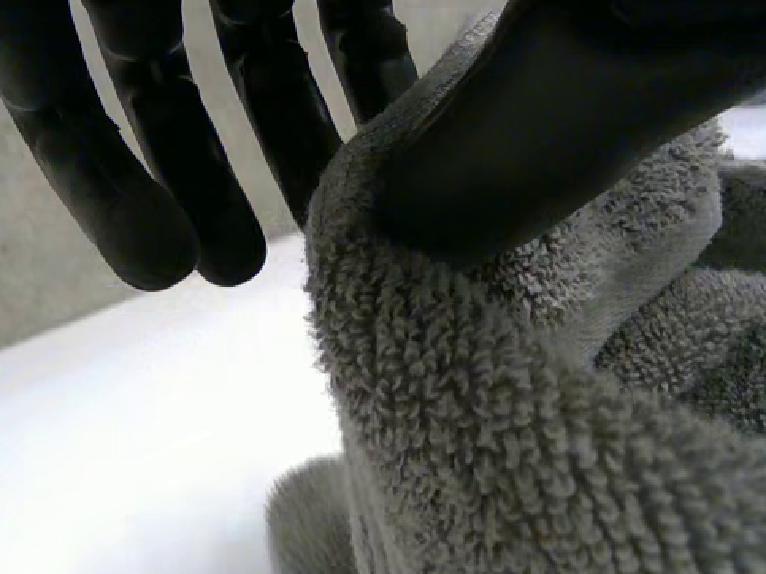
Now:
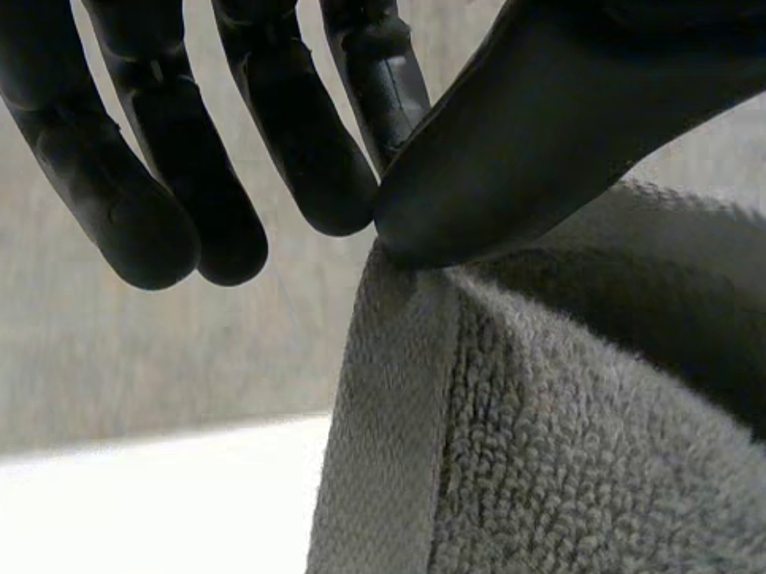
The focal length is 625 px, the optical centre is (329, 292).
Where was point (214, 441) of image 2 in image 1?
[22, 350]
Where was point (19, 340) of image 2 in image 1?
out of view
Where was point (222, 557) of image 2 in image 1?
[11, 427]
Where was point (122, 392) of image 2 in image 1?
out of view
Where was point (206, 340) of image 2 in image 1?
out of view
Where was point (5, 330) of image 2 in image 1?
out of view
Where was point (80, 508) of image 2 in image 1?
out of view
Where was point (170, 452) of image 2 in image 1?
out of view
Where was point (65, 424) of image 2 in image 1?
out of view
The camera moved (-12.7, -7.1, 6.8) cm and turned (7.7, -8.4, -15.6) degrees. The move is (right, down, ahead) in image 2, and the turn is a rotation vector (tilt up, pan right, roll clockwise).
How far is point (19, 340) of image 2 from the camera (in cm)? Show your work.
Match in image 1: out of view, so can't triangulate
Estimated depth ~ 56.9 cm
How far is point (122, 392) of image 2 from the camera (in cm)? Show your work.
Match in image 1: out of view, so can't triangulate
Estimated depth ~ 60.1 cm
